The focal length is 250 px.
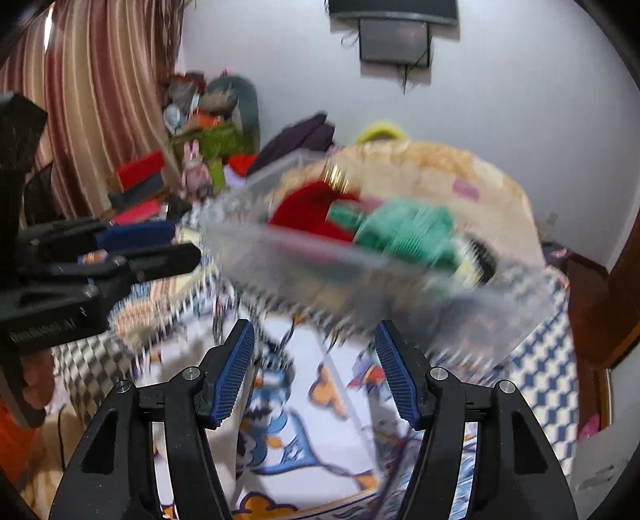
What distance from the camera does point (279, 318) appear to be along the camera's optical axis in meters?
0.192

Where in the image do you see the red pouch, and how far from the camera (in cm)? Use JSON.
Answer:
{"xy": [308, 208], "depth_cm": 18.3}

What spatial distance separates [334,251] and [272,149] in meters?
0.831

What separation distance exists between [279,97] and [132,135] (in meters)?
1.073

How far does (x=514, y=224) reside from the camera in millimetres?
496

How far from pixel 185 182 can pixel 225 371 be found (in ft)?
3.738

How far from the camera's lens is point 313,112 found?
1.397 meters

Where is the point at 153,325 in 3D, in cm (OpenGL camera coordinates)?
(-15.0, -5.6, -19.2)

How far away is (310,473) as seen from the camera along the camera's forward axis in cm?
10.3

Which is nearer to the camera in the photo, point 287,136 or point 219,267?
point 219,267

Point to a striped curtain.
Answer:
(100,100)

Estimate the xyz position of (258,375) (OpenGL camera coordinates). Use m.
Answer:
(-0.037, -0.075, -0.156)

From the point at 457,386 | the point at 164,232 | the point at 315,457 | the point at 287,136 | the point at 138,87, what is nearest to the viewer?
the point at 457,386

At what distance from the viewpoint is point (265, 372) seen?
0.517 feet

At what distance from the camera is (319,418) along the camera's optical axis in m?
0.130

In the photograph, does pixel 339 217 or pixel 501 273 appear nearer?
pixel 339 217

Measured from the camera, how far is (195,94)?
1359mm

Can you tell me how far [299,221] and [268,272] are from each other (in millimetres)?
44

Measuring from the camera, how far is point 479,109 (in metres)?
0.943
